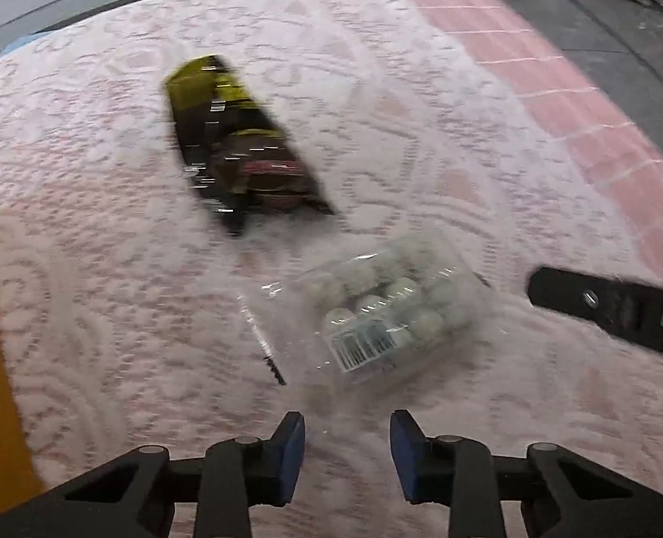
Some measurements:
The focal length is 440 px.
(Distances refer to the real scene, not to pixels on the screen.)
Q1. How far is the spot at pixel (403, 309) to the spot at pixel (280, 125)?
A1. 13.7 cm.

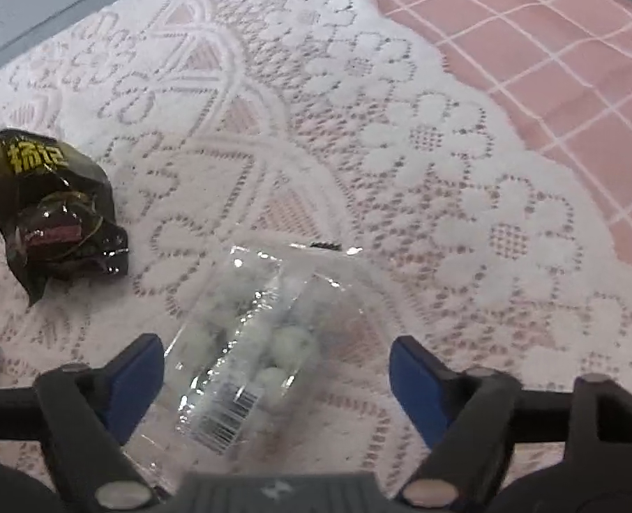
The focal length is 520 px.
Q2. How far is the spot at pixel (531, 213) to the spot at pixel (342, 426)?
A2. 11.5 cm.

